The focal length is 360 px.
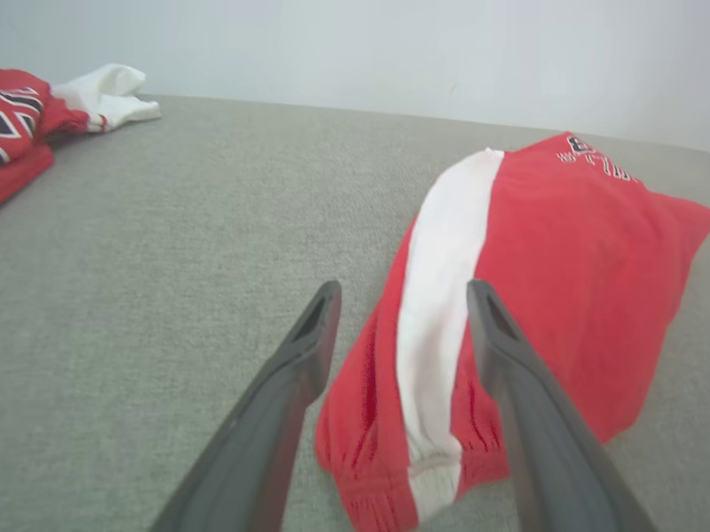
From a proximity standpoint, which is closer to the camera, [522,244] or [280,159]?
[522,244]

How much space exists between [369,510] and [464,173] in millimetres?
168

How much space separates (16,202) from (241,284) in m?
0.147

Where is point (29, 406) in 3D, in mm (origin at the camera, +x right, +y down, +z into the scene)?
(-117, 51, 141)

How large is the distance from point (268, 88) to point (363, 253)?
0.434 meters

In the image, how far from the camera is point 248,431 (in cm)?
6.6

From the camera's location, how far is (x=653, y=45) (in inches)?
21.37

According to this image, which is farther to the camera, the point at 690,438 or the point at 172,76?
the point at 172,76

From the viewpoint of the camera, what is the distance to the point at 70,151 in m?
0.266

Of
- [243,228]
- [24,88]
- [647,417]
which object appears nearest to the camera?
[647,417]

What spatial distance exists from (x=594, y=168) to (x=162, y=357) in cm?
26.0

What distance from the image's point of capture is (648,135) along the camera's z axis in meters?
0.651

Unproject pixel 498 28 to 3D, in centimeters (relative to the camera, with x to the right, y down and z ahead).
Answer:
(21.6, -36.1, 51.0)

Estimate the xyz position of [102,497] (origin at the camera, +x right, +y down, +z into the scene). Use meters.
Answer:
(-0.081, 0.075, 0.125)

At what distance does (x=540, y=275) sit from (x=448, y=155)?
0.192m

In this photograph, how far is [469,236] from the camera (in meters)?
0.163

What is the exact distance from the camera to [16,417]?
0.138m

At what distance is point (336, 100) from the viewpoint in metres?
0.554

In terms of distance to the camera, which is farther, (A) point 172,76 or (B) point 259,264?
(A) point 172,76

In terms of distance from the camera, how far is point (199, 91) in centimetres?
52.7

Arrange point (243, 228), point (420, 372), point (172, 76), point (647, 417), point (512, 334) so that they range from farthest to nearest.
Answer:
1. point (172, 76)
2. point (243, 228)
3. point (647, 417)
4. point (420, 372)
5. point (512, 334)

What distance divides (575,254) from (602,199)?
5.9cm

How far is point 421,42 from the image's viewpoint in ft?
1.682
